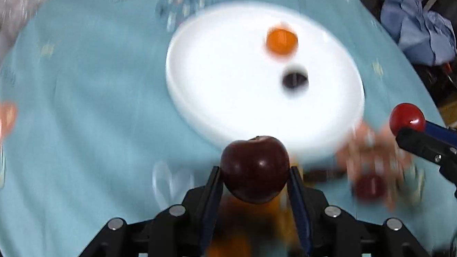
[request] Does the dark fruit near 255,166 fit in 3 in of space side to side? Reply YES or NO.
[reply] YES
[request] How far do you reckon the red fruit near 405,115 is from the dark fruit near 255,166 (inches)?
[reply] approximately 4.9 in
[request] For this image, determine the depth of the white plate. Use inches.
[reply] approximately 10.0 in
[request] Let me know the depth of the red fruit near 405,115. Use inches.
[reply] approximately 5.3 in
